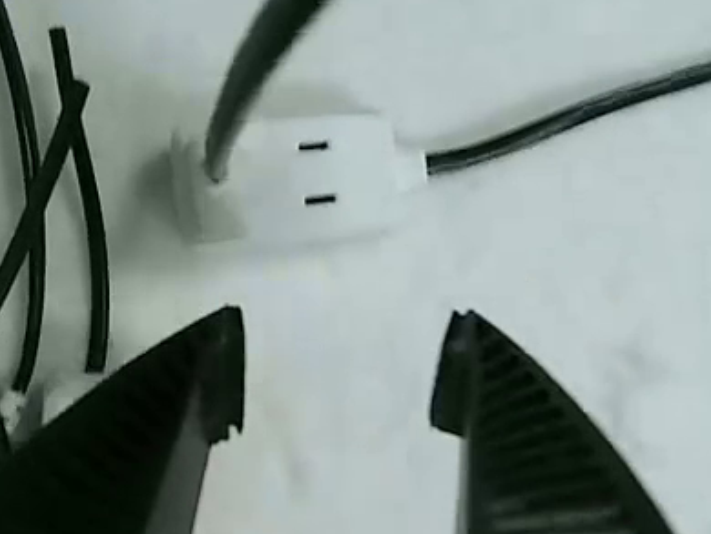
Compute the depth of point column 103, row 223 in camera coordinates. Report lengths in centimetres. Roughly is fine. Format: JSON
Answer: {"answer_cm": 19}
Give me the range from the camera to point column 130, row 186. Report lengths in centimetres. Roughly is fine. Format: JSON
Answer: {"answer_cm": 19}
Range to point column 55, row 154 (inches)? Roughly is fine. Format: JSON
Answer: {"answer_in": 7}
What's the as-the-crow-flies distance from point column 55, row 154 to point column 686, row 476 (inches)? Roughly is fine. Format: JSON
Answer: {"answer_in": 7}
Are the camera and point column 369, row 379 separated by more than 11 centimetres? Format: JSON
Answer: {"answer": true}
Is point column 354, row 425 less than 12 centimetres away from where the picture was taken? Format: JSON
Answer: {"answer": false}
